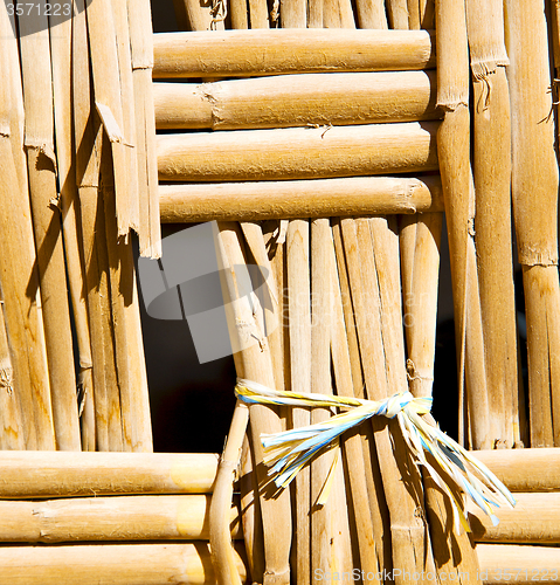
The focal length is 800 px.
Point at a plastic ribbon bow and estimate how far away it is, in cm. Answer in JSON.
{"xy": [357, 412], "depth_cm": 50.4}
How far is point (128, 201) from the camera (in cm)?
48.9
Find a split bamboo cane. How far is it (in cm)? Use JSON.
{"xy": [49, 222], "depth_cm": 51.6}
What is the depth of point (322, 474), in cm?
51.0
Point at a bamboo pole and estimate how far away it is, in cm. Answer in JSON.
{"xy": [354, 448], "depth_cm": 51.4}
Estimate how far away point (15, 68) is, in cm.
50.5
